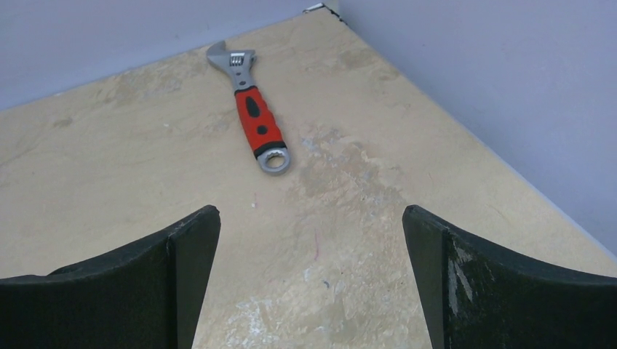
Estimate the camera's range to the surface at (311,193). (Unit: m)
0.298
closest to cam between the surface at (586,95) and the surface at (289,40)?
surface at (586,95)
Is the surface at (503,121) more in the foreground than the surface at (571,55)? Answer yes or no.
No
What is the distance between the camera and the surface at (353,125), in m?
0.347
